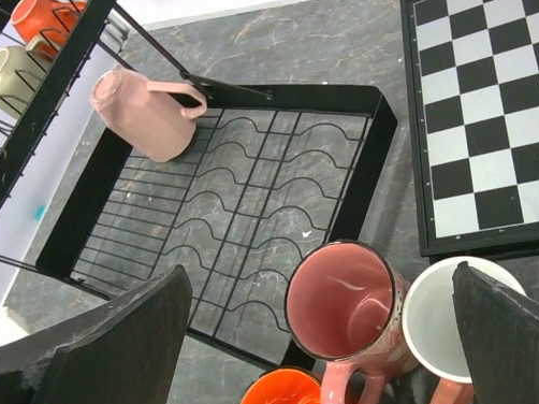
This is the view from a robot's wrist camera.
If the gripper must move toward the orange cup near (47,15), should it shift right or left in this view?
Left
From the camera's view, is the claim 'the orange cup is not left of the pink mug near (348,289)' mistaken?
Yes
